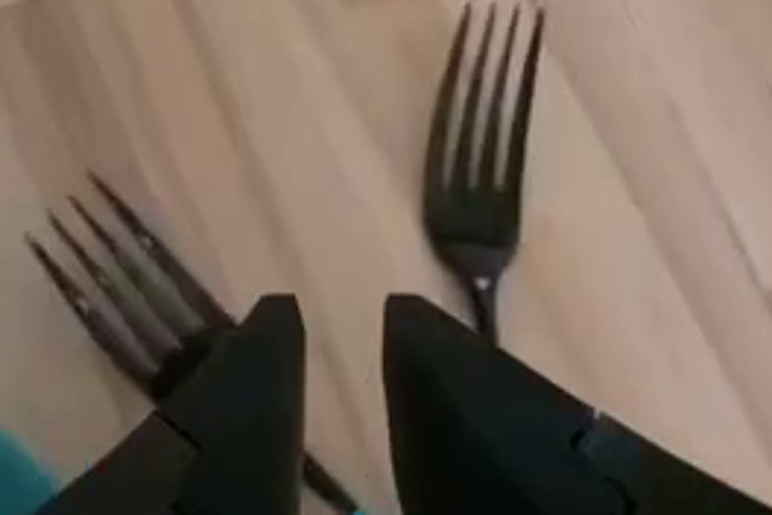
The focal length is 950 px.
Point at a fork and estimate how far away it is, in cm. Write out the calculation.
Position in the image: (478, 144)
Edges: (462, 284), (494, 7)
Apparent span = √((494 - 462)² + (284 - 7)²) = 279 px
Real span ≈ 7.5 cm
Depth = focal length · real span / apparent span = 950 · 7.5 / 279 = 25.5 cm
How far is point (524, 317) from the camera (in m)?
0.236
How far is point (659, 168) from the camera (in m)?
0.253
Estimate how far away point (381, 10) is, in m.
0.251
